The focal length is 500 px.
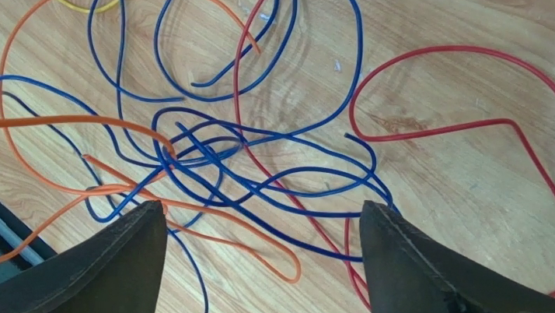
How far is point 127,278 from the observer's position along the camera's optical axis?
0.11m

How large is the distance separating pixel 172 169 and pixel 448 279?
201 millimetres

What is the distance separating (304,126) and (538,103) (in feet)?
0.31

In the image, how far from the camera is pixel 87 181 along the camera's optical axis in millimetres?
302

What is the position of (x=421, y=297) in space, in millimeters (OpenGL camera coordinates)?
(26, -26, -93)

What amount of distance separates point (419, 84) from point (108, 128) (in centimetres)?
17.2

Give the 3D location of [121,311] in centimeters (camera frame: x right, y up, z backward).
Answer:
(-3.4, -3.3, -10.6)

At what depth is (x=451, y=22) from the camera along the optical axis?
0.19 m

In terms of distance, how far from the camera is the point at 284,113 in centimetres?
23.1

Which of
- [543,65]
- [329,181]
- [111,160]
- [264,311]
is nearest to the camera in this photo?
[543,65]

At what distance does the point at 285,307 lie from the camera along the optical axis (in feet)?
0.86

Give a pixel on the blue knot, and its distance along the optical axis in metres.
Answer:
[239,153], 0.247 metres

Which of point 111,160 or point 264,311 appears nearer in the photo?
point 264,311

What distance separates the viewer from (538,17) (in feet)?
0.58

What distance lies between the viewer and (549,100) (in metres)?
0.18

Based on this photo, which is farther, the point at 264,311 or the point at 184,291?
the point at 184,291

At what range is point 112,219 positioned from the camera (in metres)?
0.30

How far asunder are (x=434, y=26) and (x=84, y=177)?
217 mm
